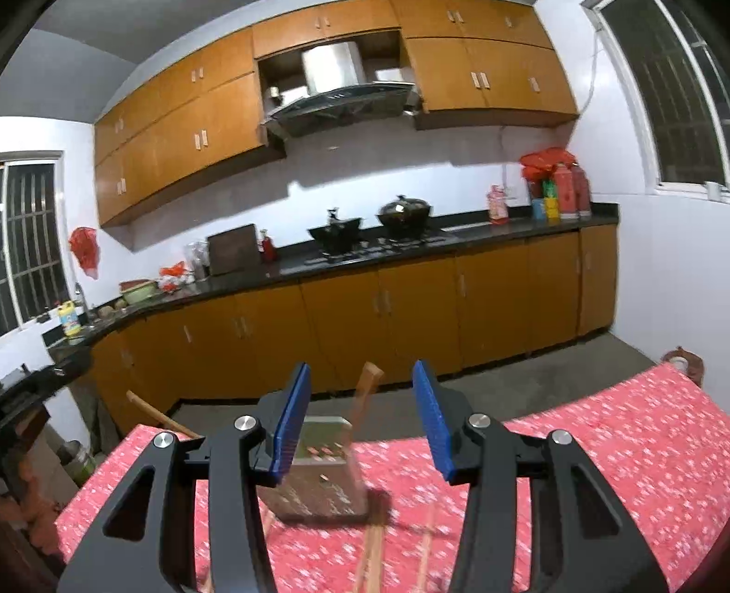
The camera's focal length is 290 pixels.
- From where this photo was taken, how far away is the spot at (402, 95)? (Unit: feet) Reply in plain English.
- Relative to the camera, the spot at (402, 95) sits at a depth of 4.2ft.
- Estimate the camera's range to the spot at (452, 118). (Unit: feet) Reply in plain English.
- In camera coordinates, the spot at (452, 118) has a depth of 4.7ft.
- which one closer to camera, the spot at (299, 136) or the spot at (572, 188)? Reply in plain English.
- Of the spot at (299, 136) and the spot at (572, 188), the one in front from the camera's view is the spot at (572, 188).
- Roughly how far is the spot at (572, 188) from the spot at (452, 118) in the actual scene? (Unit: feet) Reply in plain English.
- distance from the spot at (572, 188) to the spot at (452, 118) is roughly 2.8ft
